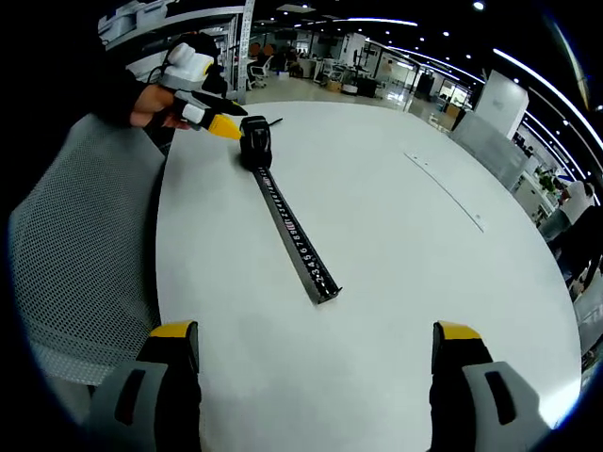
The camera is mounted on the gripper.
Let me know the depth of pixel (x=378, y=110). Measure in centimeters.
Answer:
80 centimeters
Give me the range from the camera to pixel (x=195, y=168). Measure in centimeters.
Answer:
33 centimeters
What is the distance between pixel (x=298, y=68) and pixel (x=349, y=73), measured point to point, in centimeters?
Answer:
154 centimeters
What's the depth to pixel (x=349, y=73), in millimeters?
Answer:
3448 millimeters
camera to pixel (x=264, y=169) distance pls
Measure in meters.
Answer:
0.32 meters
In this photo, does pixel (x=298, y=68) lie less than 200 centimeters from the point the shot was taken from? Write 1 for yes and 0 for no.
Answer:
0
